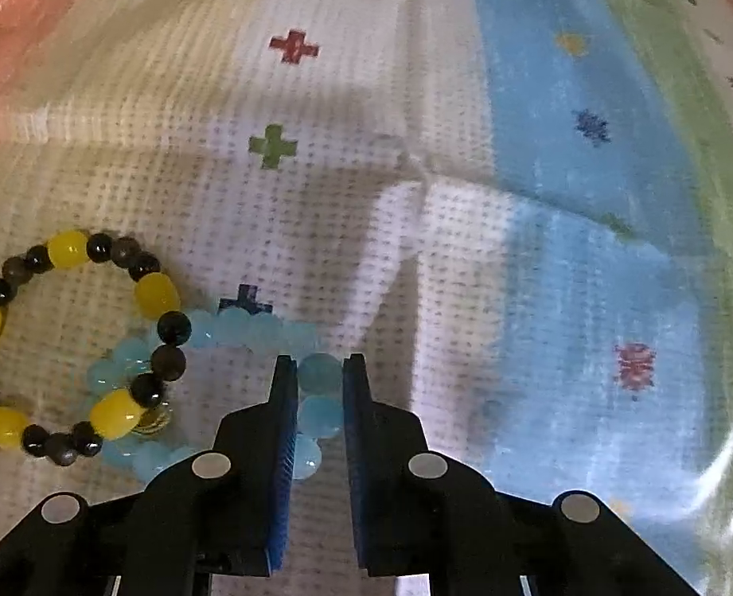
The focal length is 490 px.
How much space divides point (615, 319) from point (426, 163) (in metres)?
0.092

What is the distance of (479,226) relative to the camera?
0.164 meters

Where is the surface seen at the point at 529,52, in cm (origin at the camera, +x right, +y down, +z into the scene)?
(8.4, -12.0, 21.3)

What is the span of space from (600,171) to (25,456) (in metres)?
0.244

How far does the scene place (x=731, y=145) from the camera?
0.238 metres

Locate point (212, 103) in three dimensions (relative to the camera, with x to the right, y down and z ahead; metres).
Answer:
(-0.054, -0.069, 0.158)

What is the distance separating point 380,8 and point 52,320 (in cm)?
19.1

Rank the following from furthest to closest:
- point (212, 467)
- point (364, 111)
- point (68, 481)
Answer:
point (364, 111) > point (68, 481) > point (212, 467)

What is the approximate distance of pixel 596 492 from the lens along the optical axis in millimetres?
148

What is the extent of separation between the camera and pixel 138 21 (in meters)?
0.173

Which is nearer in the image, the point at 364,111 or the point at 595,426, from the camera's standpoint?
the point at 595,426

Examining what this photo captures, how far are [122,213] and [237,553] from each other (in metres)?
0.122

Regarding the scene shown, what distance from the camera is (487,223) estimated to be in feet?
0.539

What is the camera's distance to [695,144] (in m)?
0.225

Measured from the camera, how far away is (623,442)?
6.08 inches

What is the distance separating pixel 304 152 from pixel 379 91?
0.147 feet

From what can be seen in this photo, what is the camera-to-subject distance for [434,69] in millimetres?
192

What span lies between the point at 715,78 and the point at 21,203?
0.426 m

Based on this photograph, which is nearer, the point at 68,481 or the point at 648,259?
the point at 68,481

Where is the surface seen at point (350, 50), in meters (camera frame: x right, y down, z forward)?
(-0.005, -0.103, 0.186)

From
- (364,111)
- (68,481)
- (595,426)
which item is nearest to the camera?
(68,481)

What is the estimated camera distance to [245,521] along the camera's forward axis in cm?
6.8

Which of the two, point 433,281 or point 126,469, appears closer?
point 126,469
